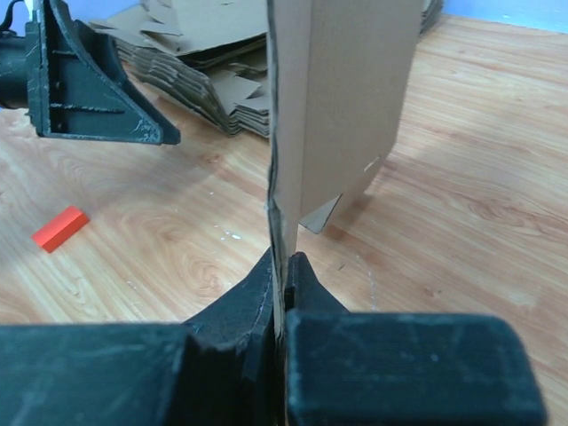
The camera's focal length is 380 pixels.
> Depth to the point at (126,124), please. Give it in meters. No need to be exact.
0.31 meters
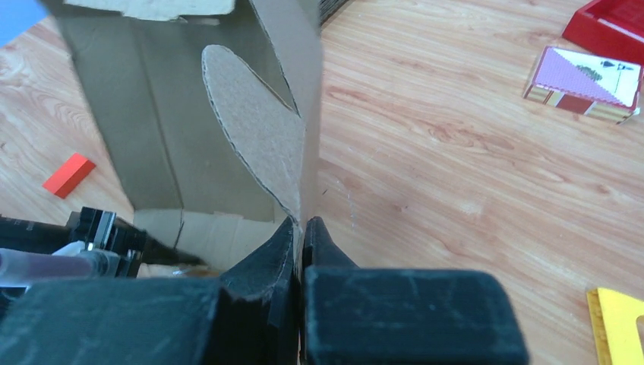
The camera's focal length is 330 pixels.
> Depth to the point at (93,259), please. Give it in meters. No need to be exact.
0.16 meters
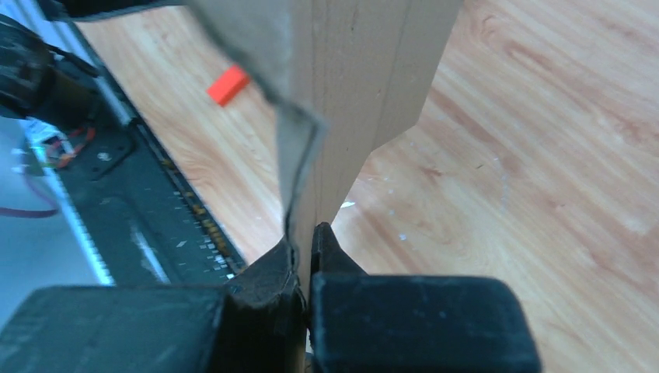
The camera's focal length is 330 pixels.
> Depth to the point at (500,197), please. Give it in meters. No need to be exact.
0.32 meters
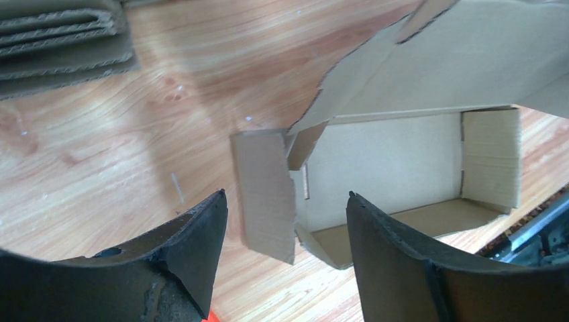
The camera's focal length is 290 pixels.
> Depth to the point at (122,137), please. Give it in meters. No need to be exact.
0.19 meters
